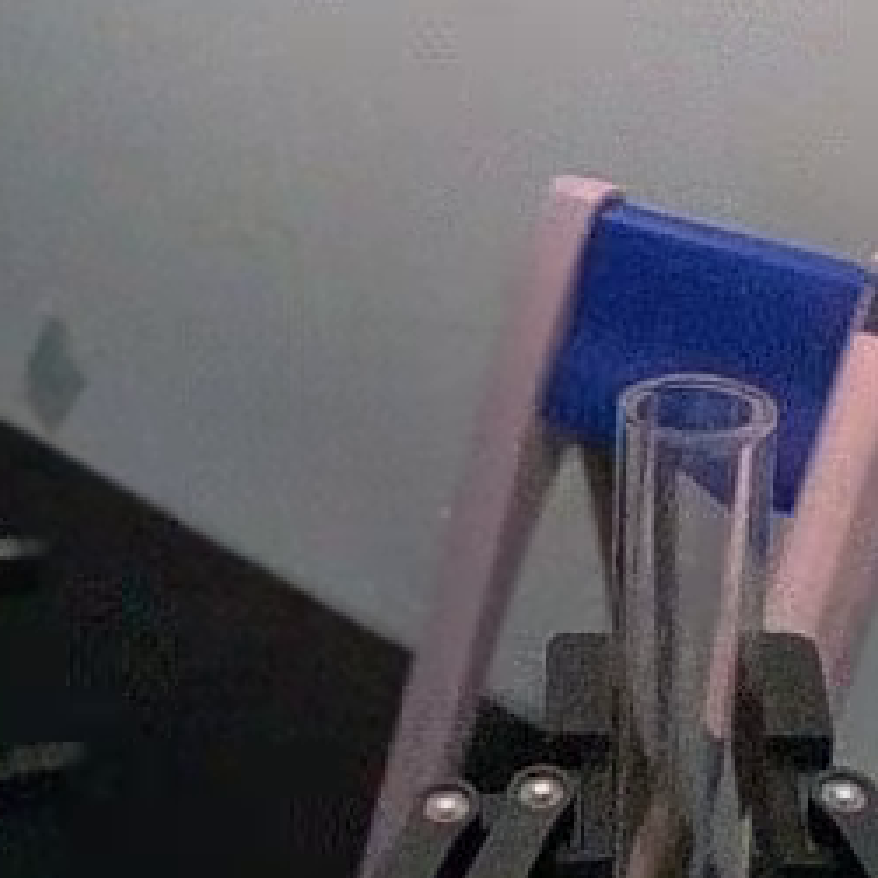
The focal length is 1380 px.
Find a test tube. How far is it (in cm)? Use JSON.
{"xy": [690, 526], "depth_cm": 13.8}
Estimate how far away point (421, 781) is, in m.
0.429
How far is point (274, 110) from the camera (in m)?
0.686
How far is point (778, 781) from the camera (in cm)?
14.0
